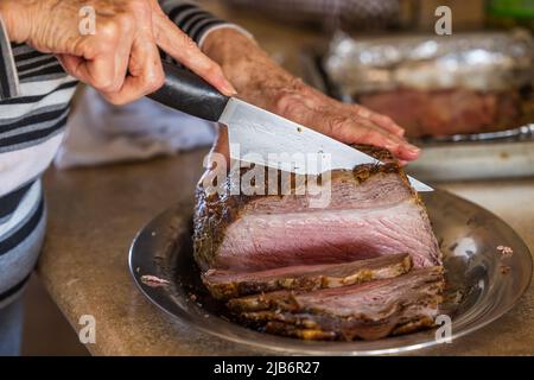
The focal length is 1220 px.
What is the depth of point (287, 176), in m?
1.052
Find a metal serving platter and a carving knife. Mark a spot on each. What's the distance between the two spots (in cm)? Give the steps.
Metal serving platter: at (453, 233), depth ≈ 114.6 cm
Carving knife: at (258, 127), depth ≈ 105.8 cm
Offset in the image plane ≈ 20.6 cm
Depth offset = 114.6 − 105.8 = 8.8 cm
Total distance = √(offset in the image plane² + depth offset²) = √(20.6² + 8.8²) = 22.4 cm
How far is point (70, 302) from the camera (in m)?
1.099
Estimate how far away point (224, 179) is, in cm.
109.2
